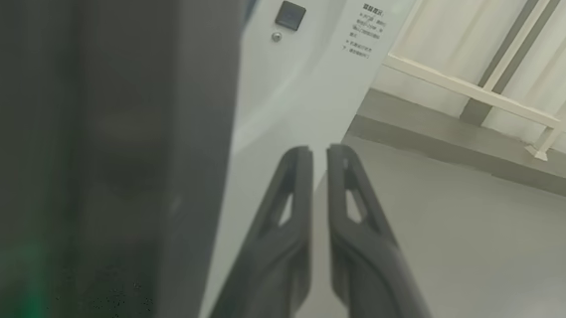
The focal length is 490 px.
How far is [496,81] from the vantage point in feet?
5.10

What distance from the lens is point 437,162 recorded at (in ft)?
5.00

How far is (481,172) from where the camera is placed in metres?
1.62

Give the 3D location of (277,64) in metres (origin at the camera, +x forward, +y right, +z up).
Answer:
(0.437, -0.005, 0.085)

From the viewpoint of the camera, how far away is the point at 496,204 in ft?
4.73

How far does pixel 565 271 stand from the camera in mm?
1252

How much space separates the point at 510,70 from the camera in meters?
1.53

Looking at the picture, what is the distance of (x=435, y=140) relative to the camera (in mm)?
1515

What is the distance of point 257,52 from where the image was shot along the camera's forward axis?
428mm

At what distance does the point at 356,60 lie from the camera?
433 millimetres
